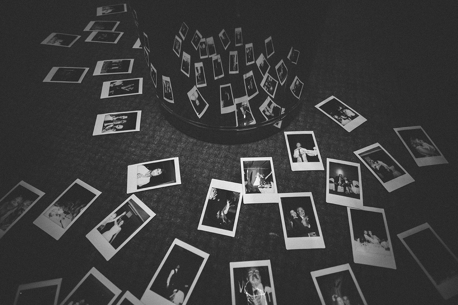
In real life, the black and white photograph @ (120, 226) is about 0.078 m long.
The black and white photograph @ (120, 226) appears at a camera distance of 0.365 m.
